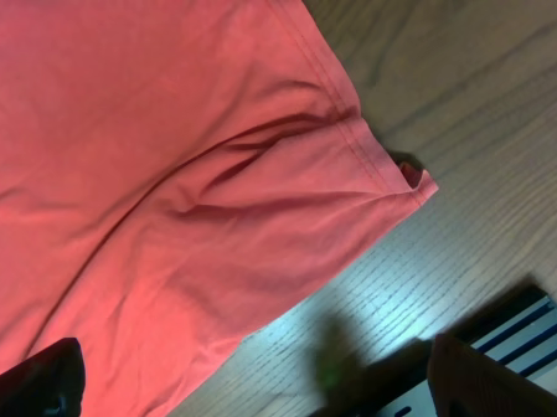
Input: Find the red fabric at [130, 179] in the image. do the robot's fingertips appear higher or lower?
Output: The robot's fingertips are lower in the image.
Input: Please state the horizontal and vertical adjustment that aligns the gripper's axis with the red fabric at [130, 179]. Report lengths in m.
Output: You'd move 0.100 meters to the left and 0.033 meters down.
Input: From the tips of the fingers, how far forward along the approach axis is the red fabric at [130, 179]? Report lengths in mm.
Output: Approx. 237 millimeters.
